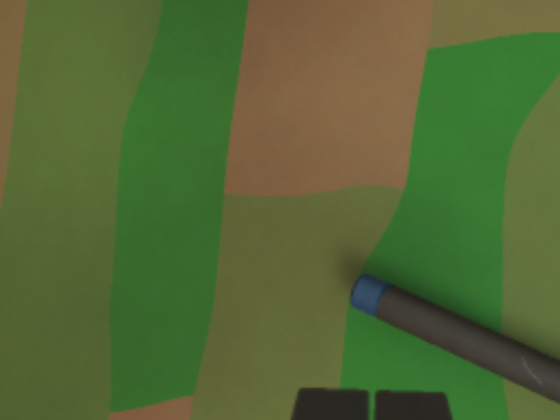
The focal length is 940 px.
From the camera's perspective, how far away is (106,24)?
0.29 metres

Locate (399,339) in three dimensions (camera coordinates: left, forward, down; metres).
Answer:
(-0.033, 0.253, 0.035)

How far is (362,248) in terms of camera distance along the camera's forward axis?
0.26 metres

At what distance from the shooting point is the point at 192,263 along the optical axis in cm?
27.8

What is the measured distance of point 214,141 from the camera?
0.911 ft

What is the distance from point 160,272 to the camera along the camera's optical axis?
0.28m

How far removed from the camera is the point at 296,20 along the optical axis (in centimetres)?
27.0

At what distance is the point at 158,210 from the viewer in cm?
28.4

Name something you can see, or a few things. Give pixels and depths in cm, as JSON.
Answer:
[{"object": "pen", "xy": [496, 354], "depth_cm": 23.2}]

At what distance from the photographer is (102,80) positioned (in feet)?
0.96
